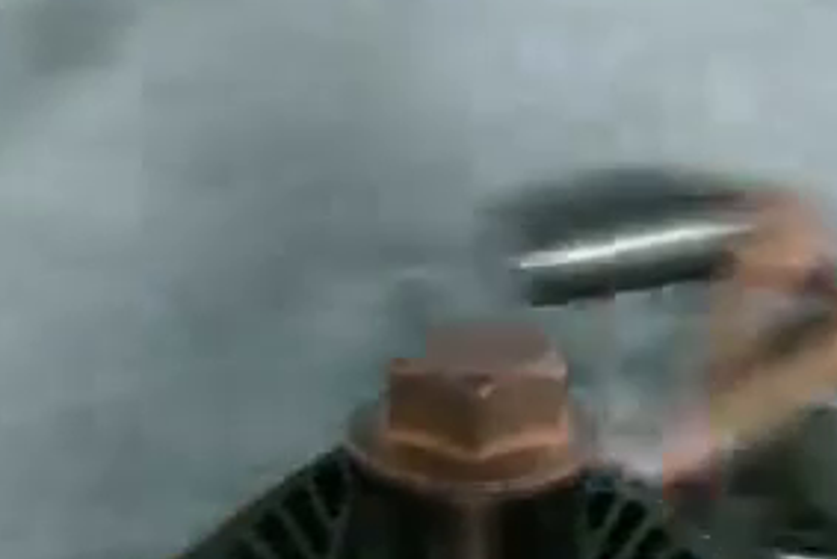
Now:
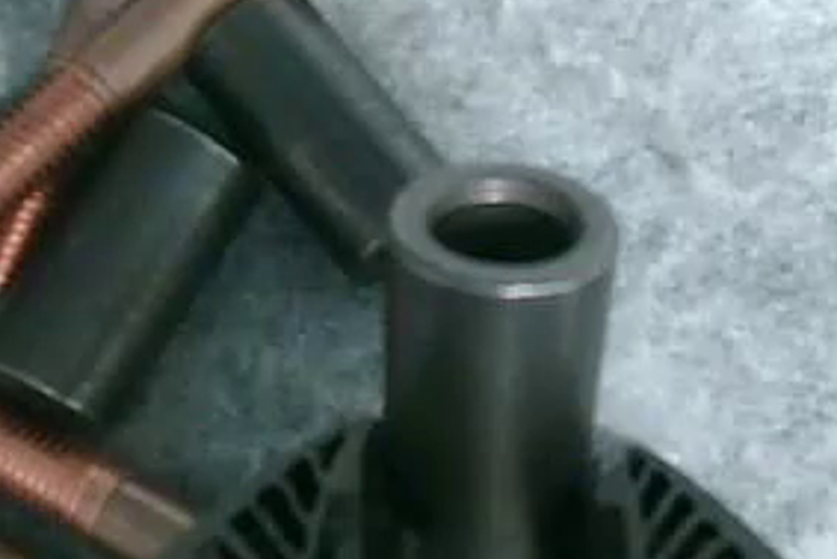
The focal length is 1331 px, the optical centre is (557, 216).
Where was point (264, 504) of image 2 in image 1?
on the gripper
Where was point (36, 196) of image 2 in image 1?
hidden
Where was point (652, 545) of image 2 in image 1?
on the gripper
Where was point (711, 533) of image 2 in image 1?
on the gripper
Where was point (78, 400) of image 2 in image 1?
out of view
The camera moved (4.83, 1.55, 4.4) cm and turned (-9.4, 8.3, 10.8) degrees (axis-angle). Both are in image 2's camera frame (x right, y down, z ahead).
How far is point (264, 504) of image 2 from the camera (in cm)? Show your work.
Same point in image 1: it moves with the camera, so can't triangulate
Depth by eye ≈ 11.2 cm
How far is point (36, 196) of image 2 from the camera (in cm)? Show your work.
Same point in image 1: hidden, so can't triangulate
Depth by eye ≈ 15.2 cm
